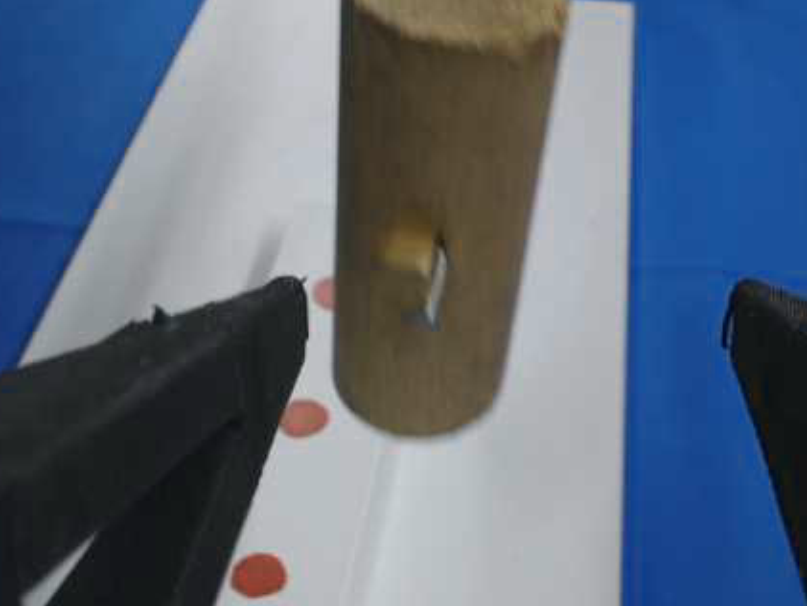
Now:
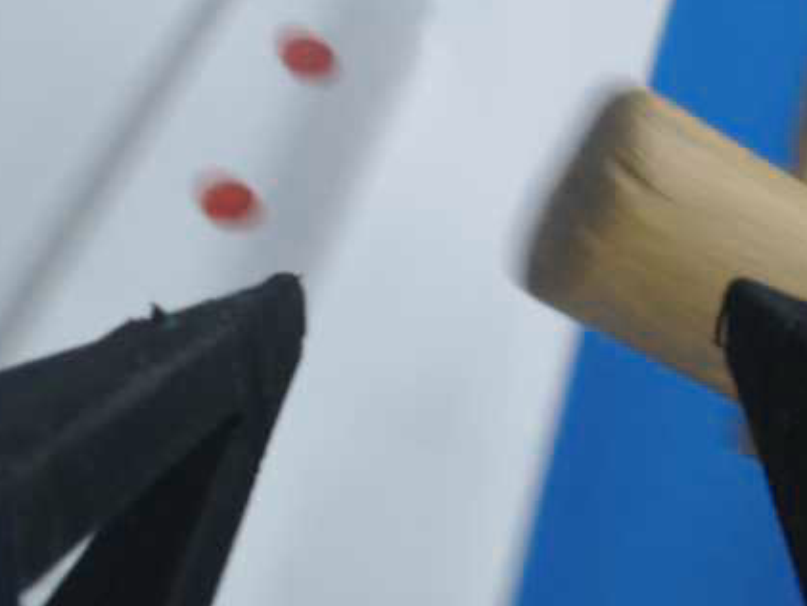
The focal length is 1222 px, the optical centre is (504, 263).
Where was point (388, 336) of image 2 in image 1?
[472, 487]
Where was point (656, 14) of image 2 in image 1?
[623, 169]
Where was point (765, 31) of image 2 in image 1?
[724, 151]
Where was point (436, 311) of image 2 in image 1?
[506, 455]
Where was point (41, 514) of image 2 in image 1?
on the gripper
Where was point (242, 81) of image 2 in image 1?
hidden
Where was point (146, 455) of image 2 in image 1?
on the gripper
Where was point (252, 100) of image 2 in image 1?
hidden
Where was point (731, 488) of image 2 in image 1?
out of view
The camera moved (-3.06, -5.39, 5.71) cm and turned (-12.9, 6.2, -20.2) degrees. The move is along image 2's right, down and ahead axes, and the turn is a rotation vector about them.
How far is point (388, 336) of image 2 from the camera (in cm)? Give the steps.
Match in image 1: (472, 487)
Lens distortion: small
Corrected for the turn = (472, 487) rotated by (12.9, -6.2, 20.2) degrees = (315, 168)
Disparity in y = 168 − 336 = -168 px
Pixels from centre = 168 − 263 = -95 px
Depth = (focal length × move down − pixels from centre × move ahead) / disparity = (1222 × (-5.39) − (-95) × 5.71) / (-168) = (-6586.58 − (-542.45)) / (-168) = -6044.13 / (-168) = 36.0 cm
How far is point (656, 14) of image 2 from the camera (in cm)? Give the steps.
Match in image 1: (623, 169)
Lens distortion: small
Corrected for the turn = (623, 169) rotated by (12.9, -6.2, 20.2) degrees = (570, -84)
Disparity in y = -84 − 14 = -98 px
Pixels from centre = -84 − 263 = -347 px
Depth = (focal length × move down − pixels from centre × move ahead) / disparity = (1222 × (-5.39) − (-347) × 5.71) / (-98) = (-6586.58 − (-1981.37)) / (-98) = -4605.21 / (-98) = 47.0 cm
